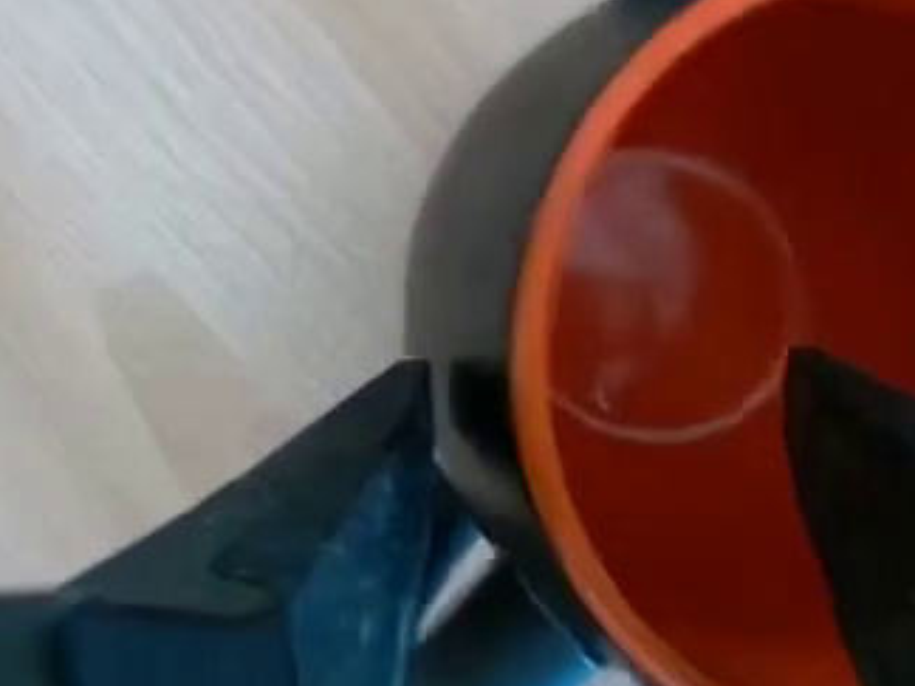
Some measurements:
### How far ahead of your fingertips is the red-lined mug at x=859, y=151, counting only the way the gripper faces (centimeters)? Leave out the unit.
5.5

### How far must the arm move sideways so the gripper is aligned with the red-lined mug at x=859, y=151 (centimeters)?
4.7 right

